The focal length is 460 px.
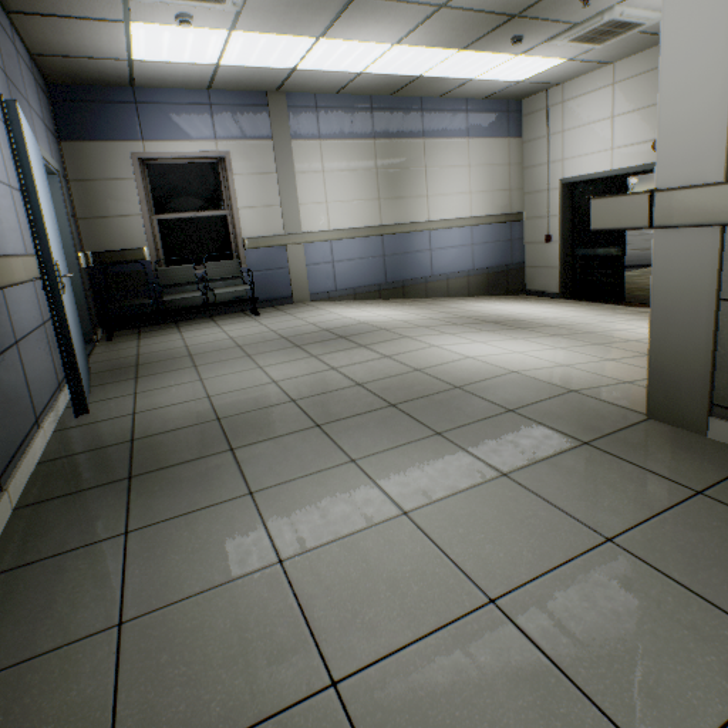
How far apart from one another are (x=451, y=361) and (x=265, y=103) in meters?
5.49

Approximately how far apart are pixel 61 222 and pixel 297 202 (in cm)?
332

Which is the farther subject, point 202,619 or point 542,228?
point 542,228

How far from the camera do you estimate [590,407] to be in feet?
8.53

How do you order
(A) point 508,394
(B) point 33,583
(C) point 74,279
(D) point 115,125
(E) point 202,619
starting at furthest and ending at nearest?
(D) point 115,125, (C) point 74,279, (A) point 508,394, (B) point 33,583, (E) point 202,619

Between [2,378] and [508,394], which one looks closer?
[2,378]

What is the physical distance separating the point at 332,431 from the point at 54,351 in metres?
2.45

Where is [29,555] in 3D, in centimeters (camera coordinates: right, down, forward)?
(-128, 72, 180)

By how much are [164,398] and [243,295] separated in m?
3.92

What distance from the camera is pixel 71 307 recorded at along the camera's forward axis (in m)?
3.57

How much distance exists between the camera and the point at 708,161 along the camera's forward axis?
1.87 meters

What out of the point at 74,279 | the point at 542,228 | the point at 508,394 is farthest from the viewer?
the point at 542,228

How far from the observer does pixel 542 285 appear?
30.4ft

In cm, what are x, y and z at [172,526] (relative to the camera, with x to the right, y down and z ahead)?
(-77, 65, 189)

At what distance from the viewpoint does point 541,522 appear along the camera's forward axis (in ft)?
5.60

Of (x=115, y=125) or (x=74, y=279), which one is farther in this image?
(x=115, y=125)

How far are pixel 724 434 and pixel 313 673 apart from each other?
79.3 inches

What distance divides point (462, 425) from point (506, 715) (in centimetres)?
152

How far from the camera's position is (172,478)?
2.27 metres

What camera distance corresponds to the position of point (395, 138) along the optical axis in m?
7.72

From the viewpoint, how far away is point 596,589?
4.60ft

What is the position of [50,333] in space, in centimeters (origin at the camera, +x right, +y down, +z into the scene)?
(-242, -25, 349)

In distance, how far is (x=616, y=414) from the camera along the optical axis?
2484 millimetres
